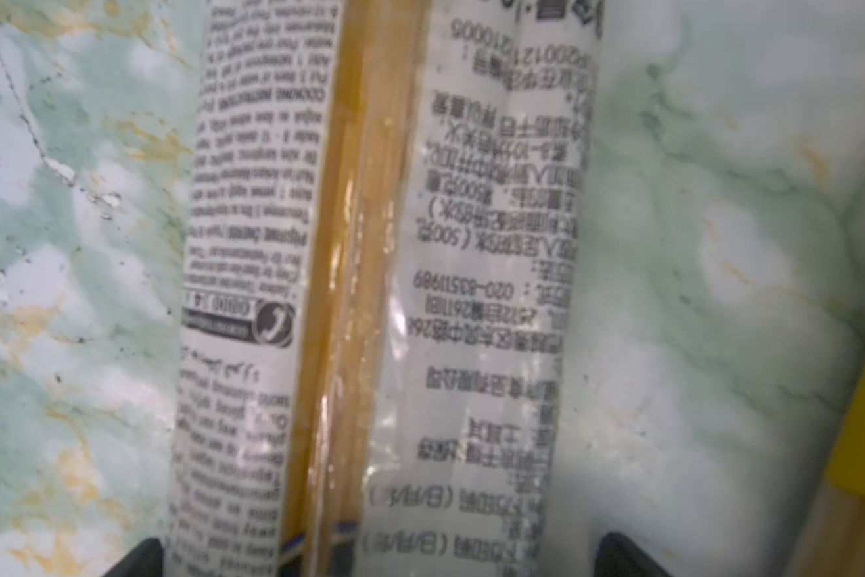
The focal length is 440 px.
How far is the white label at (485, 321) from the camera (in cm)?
6.8
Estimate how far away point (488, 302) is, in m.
0.069
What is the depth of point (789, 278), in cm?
9.4
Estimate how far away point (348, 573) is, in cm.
7.1
